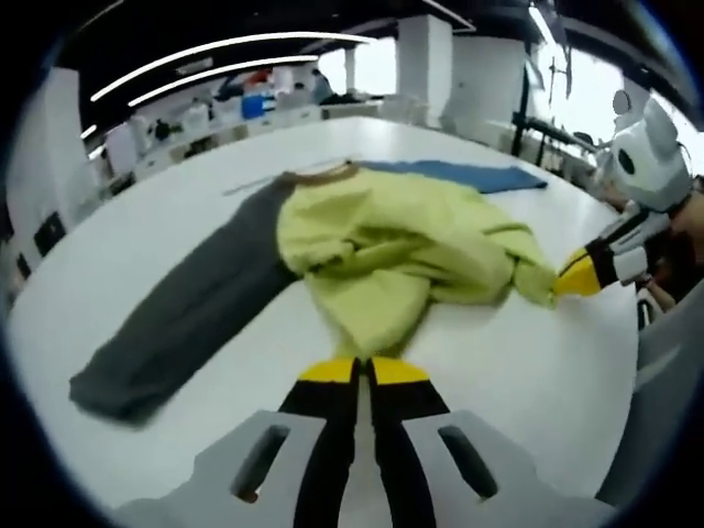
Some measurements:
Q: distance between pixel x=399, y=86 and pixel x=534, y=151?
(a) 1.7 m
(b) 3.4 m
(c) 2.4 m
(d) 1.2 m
(b)
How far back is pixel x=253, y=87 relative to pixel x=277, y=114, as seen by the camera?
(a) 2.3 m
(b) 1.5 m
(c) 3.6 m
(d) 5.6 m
(a)
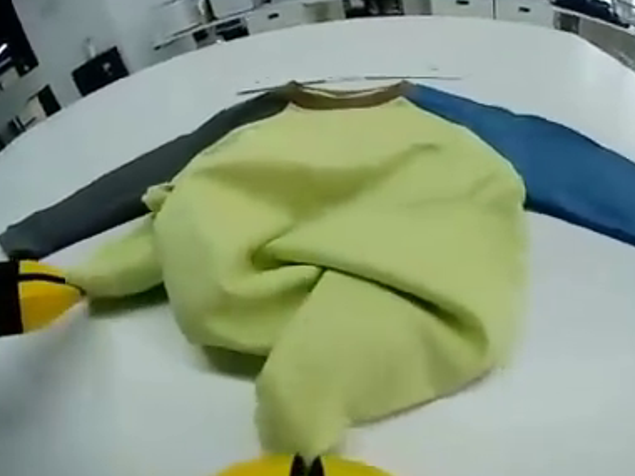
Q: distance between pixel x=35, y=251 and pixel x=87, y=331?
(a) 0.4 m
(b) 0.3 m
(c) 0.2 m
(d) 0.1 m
(c)
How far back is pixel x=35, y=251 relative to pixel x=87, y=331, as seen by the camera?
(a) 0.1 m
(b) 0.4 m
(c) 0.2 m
(a)
